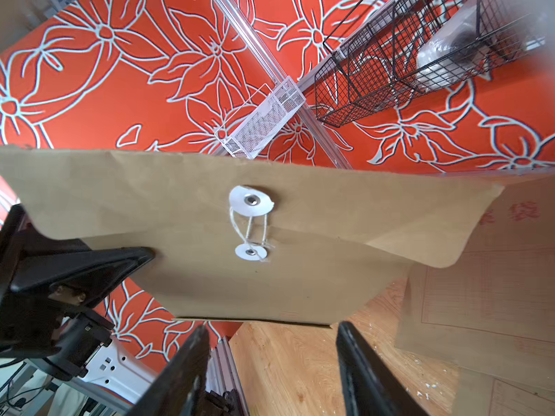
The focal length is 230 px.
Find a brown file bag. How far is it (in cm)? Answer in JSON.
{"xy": [308, 216], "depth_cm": 12.4}
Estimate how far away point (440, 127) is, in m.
0.554
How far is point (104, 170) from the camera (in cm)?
10.9
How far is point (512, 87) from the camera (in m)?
0.410
